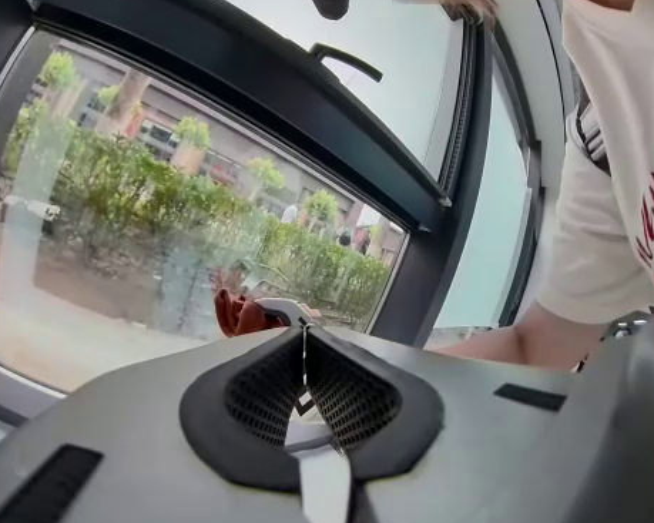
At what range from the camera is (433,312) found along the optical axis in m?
0.525

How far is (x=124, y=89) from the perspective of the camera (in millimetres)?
171

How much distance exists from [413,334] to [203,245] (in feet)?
1.701

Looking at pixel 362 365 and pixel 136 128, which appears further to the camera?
pixel 136 128

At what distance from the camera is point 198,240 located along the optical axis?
371 mm

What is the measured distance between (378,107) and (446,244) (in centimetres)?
36.0

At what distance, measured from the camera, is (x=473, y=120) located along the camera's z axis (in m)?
0.484

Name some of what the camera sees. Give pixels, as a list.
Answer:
- window handle (358,64)

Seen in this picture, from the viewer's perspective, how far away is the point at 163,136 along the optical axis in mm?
242

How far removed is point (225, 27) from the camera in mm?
147

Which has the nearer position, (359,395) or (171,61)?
(359,395)

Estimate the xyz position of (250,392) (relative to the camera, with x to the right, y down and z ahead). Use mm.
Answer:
(-27, 50, 73)

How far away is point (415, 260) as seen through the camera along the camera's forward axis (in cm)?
55.7

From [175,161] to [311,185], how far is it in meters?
0.251

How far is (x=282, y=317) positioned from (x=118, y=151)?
1.224 ft

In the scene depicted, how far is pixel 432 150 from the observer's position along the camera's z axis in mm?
518

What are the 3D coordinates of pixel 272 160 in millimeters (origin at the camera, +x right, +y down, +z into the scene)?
(-94, -177, 342)

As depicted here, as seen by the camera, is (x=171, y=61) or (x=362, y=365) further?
(x=171, y=61)
